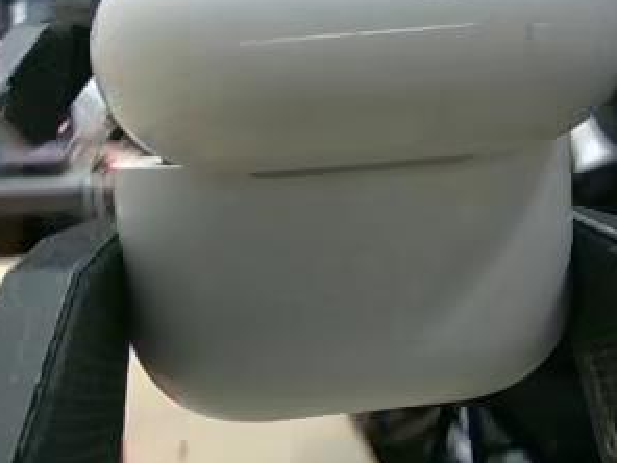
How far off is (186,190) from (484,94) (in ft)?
0.102

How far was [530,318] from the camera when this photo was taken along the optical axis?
90 mm

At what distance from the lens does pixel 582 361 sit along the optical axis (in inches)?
3.69

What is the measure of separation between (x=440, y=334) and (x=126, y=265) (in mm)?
35

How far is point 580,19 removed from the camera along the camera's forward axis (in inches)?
3.05

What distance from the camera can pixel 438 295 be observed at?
3.47 inches

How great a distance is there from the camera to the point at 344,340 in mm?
88

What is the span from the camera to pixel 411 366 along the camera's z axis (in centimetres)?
8.9

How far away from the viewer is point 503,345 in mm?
89

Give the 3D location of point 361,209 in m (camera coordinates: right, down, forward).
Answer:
(0.005, -0.002, 0.085)

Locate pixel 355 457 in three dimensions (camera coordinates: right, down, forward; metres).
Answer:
(0.019, 0.095, 0.356)

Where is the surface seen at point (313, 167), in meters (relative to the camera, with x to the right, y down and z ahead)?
(0.000, -0.007, 0.083)

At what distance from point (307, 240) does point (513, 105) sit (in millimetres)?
25

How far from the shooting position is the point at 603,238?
0.292 ft

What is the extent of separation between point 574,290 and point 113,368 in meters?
0.052

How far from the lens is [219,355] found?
8.9cm

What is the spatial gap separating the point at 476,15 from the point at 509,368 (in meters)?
0.038
